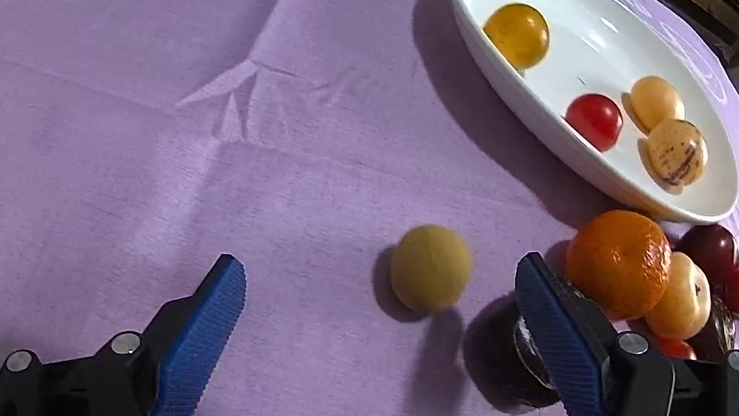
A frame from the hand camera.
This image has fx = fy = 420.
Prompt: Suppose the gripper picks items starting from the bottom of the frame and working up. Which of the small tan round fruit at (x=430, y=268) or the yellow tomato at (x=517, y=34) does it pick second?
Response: the yellow tomato

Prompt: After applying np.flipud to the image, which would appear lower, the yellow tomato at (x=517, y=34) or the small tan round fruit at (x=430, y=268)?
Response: the yellow tomato

